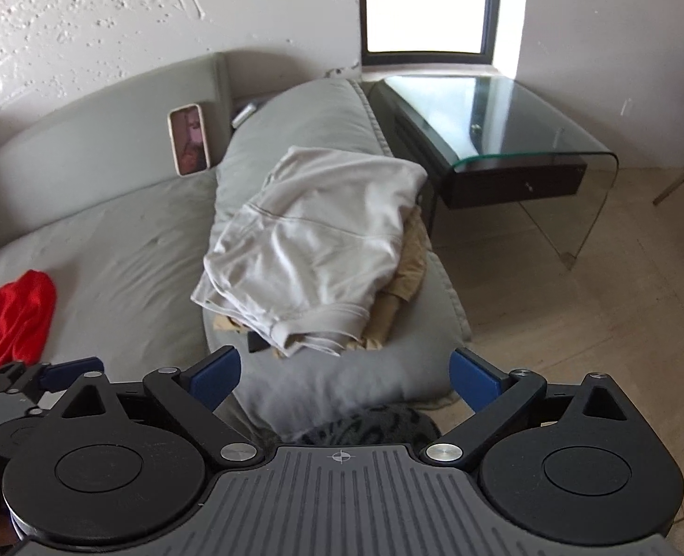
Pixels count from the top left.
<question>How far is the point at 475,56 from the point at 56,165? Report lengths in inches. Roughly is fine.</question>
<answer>46 inches</answer>
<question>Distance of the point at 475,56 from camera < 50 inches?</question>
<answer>yep</answer>
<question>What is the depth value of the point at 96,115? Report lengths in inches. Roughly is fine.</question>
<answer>22 inches</answer>
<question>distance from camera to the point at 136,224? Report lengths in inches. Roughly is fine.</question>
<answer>24 inches</answer>
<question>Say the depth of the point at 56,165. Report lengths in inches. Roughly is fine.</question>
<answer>23 inches</answer>
